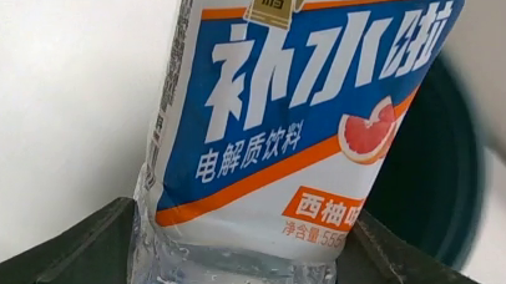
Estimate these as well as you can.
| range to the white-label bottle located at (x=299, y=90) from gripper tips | 2.3in |
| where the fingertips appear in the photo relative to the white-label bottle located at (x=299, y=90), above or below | below |
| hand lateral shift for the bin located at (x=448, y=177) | 6.2in right |
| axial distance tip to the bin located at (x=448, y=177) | 5.8in |
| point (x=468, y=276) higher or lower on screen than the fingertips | lower |
